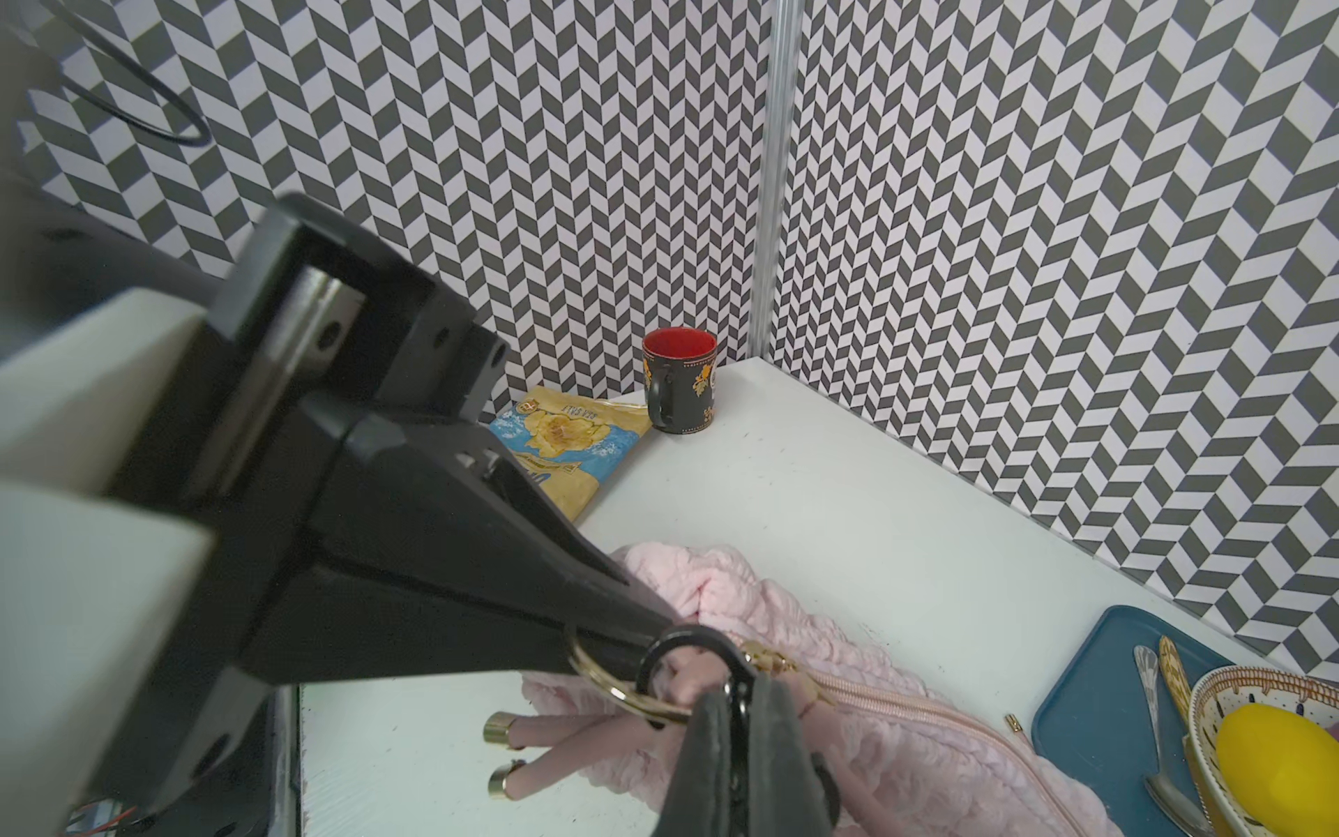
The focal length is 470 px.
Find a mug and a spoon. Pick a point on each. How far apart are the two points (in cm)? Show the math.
Mug: at (681, 396), depth ≈ 60.0 cm
Spoon: at (1156, 725), depth ≈ 36.2 cm
Difference across the image ≈ 45.0 cm
Depth difference = 60.0 - 36.2 = 23.8 cm
Distance = sqrt(difference across the image^2 + depth difference^2) = sqrt(45.0^2 + 23.8^2) = 50.9 cm
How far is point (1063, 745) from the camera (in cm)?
34.9
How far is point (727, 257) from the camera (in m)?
0.768
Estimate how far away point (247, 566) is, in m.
0.077
